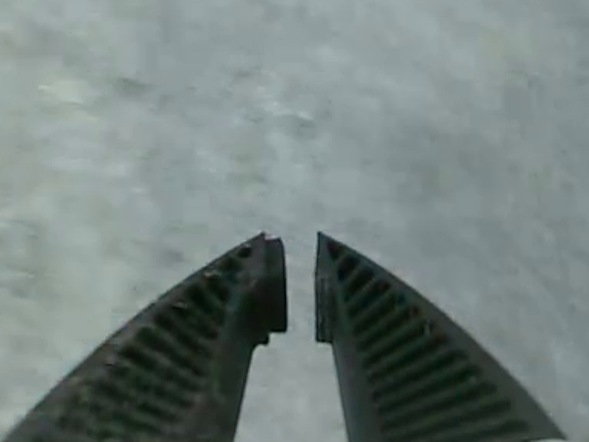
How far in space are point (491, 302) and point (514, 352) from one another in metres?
0.016

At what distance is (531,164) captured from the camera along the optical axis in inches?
8.80

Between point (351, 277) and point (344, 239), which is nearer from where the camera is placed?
point (351, 277)

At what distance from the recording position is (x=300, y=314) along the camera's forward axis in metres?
0.213

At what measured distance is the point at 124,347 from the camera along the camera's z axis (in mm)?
101

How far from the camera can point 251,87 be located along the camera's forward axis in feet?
0.729

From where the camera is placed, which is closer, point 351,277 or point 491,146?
point 351,277

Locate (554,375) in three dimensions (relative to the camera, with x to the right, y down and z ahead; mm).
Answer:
(79, 47, 214)

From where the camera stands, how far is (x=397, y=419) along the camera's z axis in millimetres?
91

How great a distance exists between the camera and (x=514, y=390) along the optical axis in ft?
0.307

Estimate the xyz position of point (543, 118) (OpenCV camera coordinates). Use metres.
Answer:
(0.083, -0.034, 0.226)

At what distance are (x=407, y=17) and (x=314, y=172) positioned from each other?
0.208 ft

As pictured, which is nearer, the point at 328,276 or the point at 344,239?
the point at 328,276

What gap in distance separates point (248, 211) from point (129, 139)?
43mm

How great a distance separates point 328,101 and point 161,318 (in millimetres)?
130

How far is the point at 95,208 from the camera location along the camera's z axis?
0.698 feet

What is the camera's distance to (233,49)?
0.224m

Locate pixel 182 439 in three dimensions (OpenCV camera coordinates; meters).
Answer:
(-0.013, 0.026, 0.087)

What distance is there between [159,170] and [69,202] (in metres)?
0.028

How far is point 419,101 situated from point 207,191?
0.247ft

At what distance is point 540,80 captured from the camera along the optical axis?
0.228 meters
